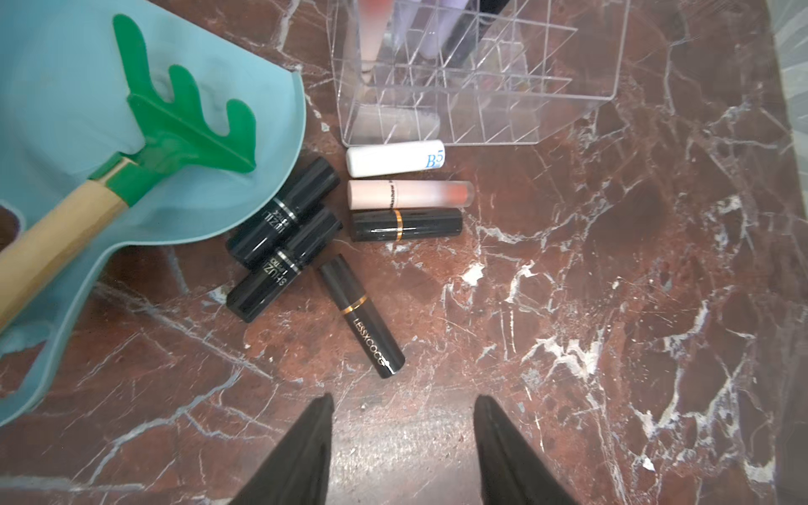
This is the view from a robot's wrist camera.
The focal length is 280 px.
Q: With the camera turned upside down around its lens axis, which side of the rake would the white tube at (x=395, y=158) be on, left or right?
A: left
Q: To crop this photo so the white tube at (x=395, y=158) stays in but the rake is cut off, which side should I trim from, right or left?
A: left
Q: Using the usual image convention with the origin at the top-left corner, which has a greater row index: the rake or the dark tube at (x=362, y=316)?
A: the dark tube
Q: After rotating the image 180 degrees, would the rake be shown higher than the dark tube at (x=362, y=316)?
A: no
